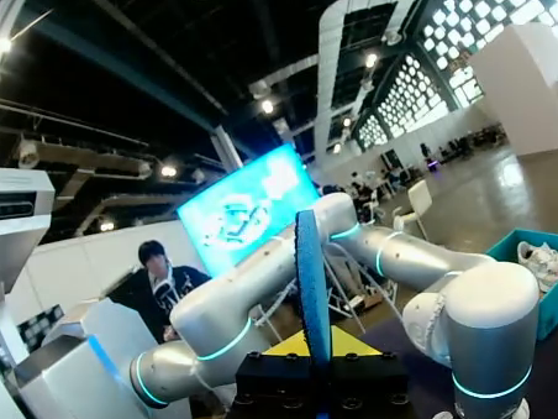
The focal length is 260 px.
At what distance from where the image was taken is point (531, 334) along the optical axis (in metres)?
0.123

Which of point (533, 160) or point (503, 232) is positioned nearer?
point (503, 232)

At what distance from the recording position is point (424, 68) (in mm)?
6059

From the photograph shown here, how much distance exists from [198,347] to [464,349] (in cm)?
37.5

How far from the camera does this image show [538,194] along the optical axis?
2219mm

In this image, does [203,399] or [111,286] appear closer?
[203,399]

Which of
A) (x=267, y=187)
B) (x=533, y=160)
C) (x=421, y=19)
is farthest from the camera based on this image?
(x=421, y=19)

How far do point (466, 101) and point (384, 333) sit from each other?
7498 mm

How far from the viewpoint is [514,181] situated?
313.2 centimetres

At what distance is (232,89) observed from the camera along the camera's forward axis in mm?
5770

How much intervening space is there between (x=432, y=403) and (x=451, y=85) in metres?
8.002

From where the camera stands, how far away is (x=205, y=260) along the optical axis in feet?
6.393

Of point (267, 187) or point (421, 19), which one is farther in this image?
point (421, 19)

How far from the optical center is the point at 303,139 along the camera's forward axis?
24.853ft

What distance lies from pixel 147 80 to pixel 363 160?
5.916m

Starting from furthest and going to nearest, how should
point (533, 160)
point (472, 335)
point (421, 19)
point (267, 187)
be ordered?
point (421, 19), point (533, 160), point (267, 187), point (472, 335)

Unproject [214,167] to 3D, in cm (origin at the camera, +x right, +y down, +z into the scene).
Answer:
(-194.4, -125.2, 751.9)

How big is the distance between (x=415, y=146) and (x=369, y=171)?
1667 millimetres

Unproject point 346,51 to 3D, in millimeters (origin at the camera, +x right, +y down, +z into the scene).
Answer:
(1582, -4257, 5840)

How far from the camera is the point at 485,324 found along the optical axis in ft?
0.452

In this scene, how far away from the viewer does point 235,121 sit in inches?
259.89

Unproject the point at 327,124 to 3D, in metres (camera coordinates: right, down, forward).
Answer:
(1.381, -2.564, 7.387)

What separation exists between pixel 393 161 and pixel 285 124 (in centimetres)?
333.1
